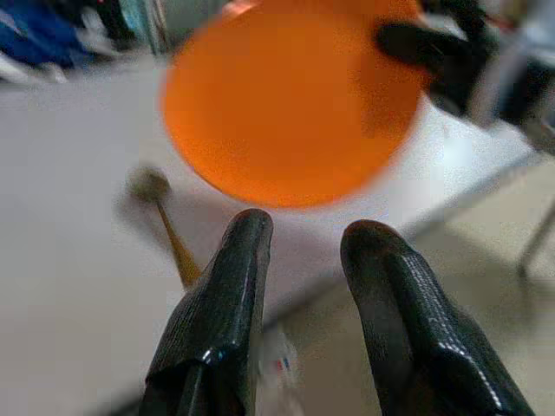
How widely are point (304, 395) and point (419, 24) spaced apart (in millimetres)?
871

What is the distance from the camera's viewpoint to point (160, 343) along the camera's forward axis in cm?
6.1

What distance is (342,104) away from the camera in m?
0.294

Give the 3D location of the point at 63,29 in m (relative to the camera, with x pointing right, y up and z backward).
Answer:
(-0.518, 0.430, -0.846)

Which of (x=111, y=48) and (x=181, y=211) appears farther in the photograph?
(x=111, y=48)

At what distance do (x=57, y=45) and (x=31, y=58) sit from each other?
0.074 metres

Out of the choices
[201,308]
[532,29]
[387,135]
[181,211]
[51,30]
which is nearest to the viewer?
[201,308]

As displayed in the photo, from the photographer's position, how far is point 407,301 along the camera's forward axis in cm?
6.4

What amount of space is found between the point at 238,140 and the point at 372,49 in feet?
0.448

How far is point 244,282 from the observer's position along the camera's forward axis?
67 millimetres

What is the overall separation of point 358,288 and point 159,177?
1.194ft

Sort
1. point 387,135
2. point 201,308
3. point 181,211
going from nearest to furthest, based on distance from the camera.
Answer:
1. point 201,308
2. point 387,135
3. point 181,211

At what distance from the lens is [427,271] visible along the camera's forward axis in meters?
0.070

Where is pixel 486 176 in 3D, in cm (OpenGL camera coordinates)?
(24.5, 3.7, -41.2)

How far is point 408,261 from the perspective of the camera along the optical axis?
0.235 feet

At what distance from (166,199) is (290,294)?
18.1cm

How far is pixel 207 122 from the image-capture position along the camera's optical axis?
12.99 inches

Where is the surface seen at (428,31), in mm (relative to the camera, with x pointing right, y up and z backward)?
(106, 124, -245)

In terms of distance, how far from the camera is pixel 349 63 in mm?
297

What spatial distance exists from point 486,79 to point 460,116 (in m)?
0.031

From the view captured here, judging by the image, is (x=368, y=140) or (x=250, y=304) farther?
(x=368, y=140)

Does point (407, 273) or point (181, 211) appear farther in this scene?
point (181, 211)

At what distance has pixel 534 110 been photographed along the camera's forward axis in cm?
20.7
